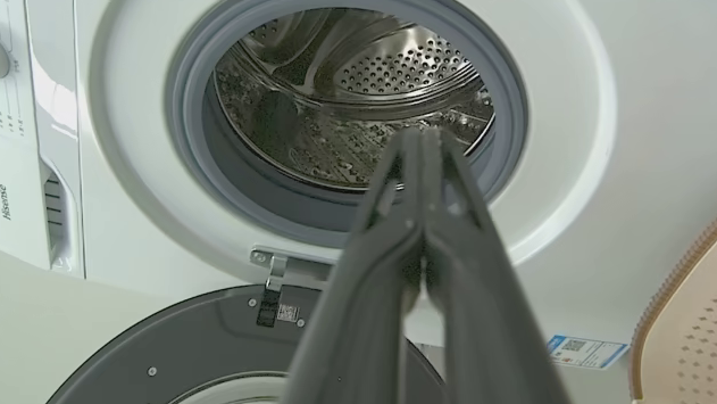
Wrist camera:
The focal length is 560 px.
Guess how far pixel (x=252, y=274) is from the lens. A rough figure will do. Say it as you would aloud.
Seventy-one centimetres
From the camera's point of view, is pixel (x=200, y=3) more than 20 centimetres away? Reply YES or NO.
YES
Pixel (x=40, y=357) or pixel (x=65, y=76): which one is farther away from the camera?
Pixel (x=40, y=357)
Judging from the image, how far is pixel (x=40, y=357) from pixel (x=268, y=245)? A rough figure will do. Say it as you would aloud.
Eighty-four centimetres
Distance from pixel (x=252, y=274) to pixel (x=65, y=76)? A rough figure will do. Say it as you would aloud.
Thirty-one centimetres
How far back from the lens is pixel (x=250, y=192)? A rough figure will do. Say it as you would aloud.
Sixty-three centimetres
